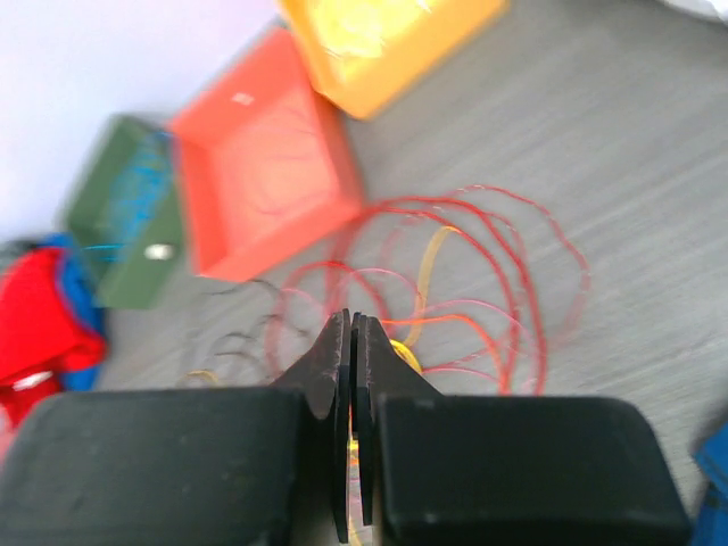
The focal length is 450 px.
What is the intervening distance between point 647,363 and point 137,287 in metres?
0.533

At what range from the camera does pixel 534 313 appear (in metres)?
0.336

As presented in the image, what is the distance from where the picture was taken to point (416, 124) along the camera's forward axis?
0.418 metres

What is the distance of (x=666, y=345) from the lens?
0.290 meters

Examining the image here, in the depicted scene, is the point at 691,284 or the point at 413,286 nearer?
the point at 691,284

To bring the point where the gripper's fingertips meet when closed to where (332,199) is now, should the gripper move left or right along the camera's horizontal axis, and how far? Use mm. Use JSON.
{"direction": "left", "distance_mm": 26}

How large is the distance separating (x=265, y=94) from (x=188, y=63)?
0.137 metres

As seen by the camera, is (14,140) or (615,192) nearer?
(615,192)

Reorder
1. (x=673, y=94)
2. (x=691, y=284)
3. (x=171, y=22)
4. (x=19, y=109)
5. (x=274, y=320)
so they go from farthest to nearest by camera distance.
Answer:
(x=19, y=109)
(x=171, y=22)
(x=274, y=320)
(x=673, y=94)
(x=691, y=284)

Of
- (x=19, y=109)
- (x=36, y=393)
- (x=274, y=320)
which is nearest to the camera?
(x=274, y=320)

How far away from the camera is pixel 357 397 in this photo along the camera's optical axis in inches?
3.18

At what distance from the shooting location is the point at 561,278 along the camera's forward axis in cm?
33.1

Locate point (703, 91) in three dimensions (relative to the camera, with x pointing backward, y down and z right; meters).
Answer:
(-0.304, -0.125, 0.233)

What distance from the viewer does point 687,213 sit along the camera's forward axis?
297 mm

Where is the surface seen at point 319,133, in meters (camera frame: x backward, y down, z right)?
(-0.411, -0.128, -0.043)

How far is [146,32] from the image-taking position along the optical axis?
50.6 centimetres

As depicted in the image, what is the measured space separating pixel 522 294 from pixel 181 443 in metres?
0.338

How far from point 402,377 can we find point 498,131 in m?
0.335

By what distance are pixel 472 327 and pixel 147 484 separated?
1.130ft

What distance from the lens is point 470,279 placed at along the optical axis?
0.366 metres

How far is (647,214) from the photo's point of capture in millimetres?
309

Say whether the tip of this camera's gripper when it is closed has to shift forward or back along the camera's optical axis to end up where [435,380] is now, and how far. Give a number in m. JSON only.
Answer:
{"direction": "forward", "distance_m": 0.217}

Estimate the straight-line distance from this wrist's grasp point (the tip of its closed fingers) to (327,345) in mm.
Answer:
39

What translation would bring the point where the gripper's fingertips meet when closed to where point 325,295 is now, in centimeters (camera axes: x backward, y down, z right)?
(-28.8, 0.4, -3.6)

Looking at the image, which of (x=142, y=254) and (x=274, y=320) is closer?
(x=274, y=320)

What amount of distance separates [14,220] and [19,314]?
20.0cm

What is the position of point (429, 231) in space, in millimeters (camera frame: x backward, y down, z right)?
(-392, -36, 56)
